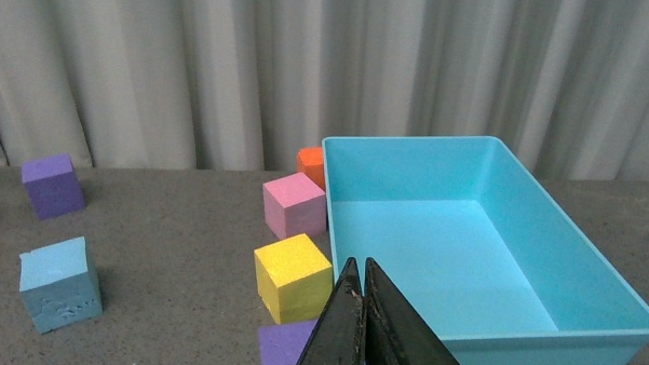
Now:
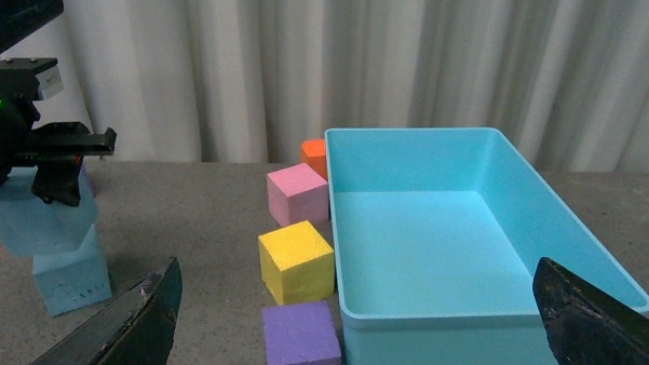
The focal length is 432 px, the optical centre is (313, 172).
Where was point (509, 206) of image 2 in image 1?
[509, 217]
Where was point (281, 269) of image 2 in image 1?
[277, 285]
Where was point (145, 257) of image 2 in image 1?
[137, 270]
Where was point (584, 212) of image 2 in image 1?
[585, 222]
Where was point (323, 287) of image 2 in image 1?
[320, 303]
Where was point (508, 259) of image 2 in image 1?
[509, 272]
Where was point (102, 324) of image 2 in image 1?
on the gripper
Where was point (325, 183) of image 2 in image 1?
[323, 193]
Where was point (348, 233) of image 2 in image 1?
[346, 245]
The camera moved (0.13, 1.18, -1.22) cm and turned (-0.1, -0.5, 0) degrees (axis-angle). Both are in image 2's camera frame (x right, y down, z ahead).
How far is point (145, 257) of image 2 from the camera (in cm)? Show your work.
Same point in image 1: (137, 270)
Lens distortion: small
With the camera's turn undone = (137, 270) rotated by (0.1, 0.5, 0) degrees = (141, 269)
Shift in y = 269 - 257 = 12 px
Pixels from centre = 269 - 172 = 97 px
Depth = (focal length × move down - pixels from centre × move ahead) / shift = (432 × 1.18 - 97 × (-1.22)) / 12 = (509.76 - (-118.34)) / 12 = 628.1 / 12 = 52.3 cm
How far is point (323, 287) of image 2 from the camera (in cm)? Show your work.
Same point in image 1: (320, 303)
Lens distortion: small
With the camera's turn undone = (320, 303) rotated by (0.1, 0.5, 0) degrees = (324, 302)
Shift in y = 302 - 287 = 15 px
Pixels from centre = 302 - 172 = 130 px
Depth = (focal length × move down - pixels from centre × move ahead) / shift = (432 × 1.18 - 130 × (-1.22)) / 15 = (509.76 - (-158.6)) / 15 = 668.36 / 15 = 44.6 cm
